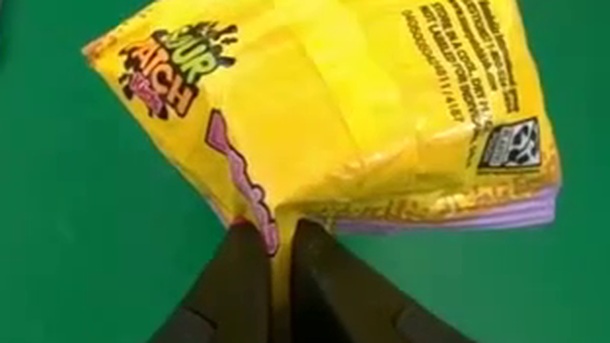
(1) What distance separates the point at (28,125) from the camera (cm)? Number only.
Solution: 20.3
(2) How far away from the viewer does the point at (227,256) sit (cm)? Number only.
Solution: 9.1
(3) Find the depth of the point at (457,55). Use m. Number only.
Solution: 0.105
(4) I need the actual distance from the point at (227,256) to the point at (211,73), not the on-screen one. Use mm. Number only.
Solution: 30
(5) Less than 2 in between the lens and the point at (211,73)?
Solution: no
